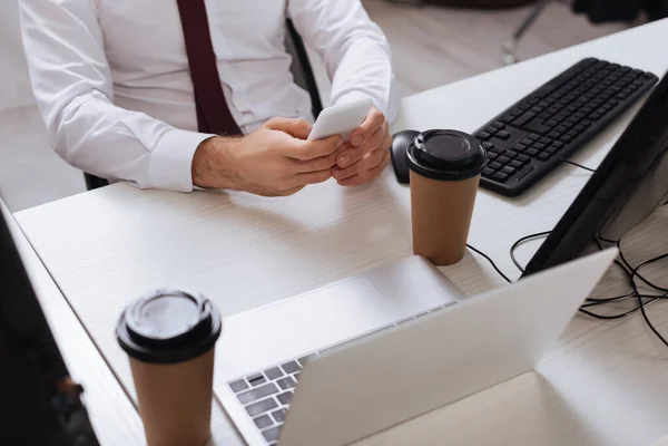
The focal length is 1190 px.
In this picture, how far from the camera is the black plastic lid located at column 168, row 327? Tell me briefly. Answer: About 3.5 feet from the camera.
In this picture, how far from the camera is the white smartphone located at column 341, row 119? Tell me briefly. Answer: About 4.6 feet from the camera.
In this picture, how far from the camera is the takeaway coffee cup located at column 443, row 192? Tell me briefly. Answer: About 4.4 feet from the camera.
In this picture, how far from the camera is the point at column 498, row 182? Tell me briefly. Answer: About 5.0 feet from the camera.
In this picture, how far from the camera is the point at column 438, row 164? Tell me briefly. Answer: About 4.3 feet from the camera.
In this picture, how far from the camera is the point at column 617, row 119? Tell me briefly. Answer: About 5.5 feet from the camera.
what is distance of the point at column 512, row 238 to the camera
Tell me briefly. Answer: Around 4.7 feet.
